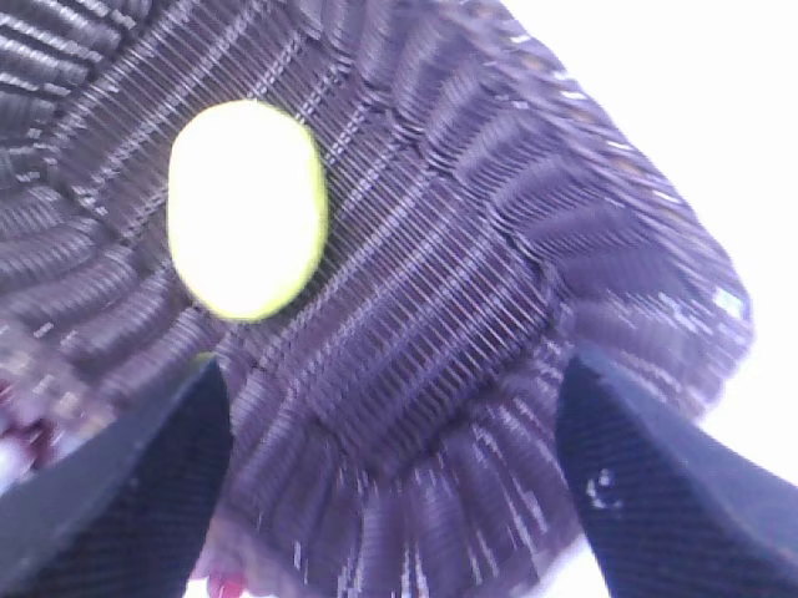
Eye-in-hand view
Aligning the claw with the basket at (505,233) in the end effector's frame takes 5.3 cm to the right and 2.4 cm down.
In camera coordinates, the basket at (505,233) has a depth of 27.8 cm.
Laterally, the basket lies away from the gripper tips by 5.3 cm to the right.
